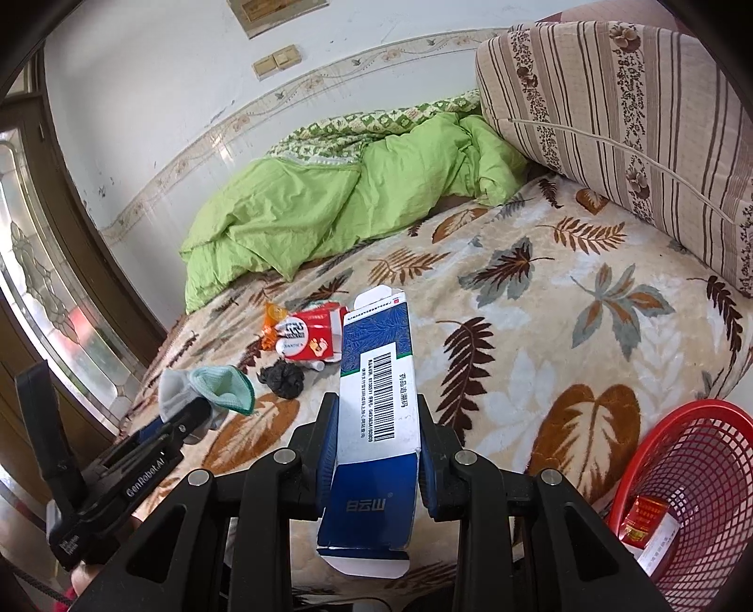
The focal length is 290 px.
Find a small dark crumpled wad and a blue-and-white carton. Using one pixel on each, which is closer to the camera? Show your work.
Small dark crumpled wad: pixel (282, 379), depth ≈ 35.2 cm
Blue-and-white carton: pixel (379, 400), depth ≈ 10.6 cm
Compare the depths: 10.6 < 35.2
Answer: blue-and-white carton
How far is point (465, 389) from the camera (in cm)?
26.7
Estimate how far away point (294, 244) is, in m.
0.683
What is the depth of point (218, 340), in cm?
60.6
